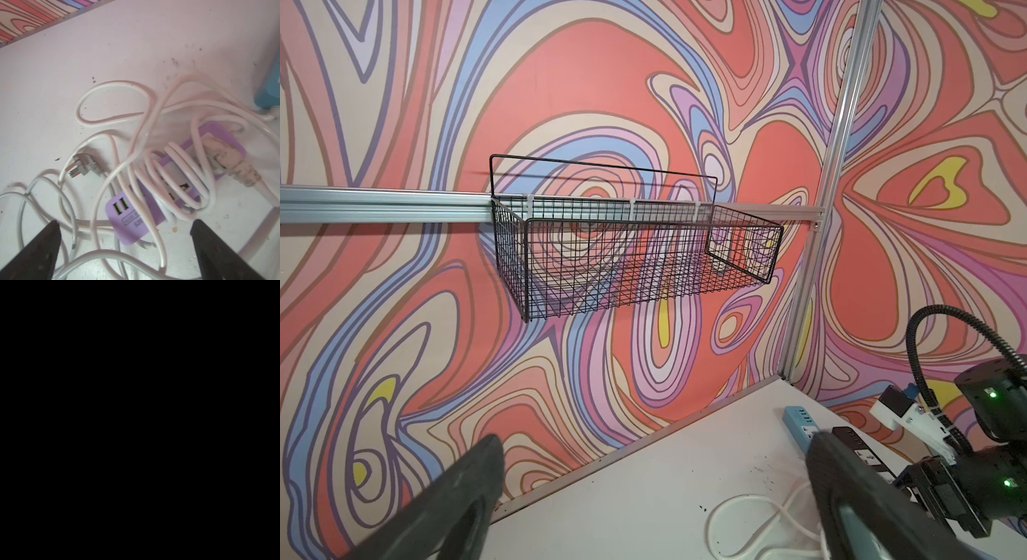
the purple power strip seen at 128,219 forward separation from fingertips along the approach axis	2.2 in
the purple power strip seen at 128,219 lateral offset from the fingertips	right: 0.1 in
